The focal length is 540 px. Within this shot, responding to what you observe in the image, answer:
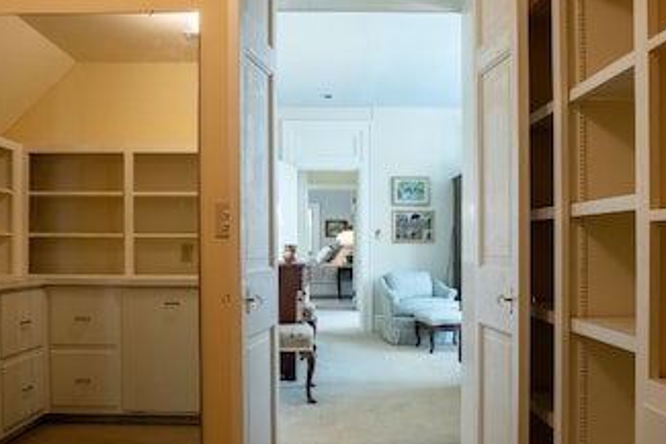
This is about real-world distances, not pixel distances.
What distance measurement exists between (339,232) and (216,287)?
36.0 feet

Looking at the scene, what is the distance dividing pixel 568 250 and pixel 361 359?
414 cm

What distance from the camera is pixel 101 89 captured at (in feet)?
7.13

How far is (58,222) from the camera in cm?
221

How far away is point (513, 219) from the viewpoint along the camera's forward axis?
1.63 m

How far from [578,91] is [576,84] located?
74 mm

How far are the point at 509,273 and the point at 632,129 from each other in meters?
0.53

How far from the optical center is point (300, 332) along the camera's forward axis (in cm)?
401

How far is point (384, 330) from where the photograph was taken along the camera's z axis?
6559 millimetres

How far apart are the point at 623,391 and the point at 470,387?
64 cm

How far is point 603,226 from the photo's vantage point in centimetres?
155

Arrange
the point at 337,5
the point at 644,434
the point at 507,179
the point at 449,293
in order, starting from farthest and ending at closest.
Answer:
the point at 449,293
the point at 337,5
the point at 507,179
the point at 644,434

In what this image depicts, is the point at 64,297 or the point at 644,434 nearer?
the point at 644,434

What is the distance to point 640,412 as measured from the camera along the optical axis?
3.69ft

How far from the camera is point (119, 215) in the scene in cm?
218

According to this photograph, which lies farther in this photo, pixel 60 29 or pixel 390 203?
pixel 390 203

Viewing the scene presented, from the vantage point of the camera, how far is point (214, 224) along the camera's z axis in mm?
2026

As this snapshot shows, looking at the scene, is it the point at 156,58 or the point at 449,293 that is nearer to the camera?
the point at 156,58

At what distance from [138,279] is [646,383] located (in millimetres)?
1792

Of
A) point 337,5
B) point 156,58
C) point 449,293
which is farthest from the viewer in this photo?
point 449,293

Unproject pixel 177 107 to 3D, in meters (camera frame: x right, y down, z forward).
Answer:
(-0.59, -0.43, 2.10)

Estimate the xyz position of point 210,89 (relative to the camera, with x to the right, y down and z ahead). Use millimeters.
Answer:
(-460, -490, 2058)

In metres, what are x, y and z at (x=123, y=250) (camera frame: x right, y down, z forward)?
(-0.85, 0.12, 2.19)
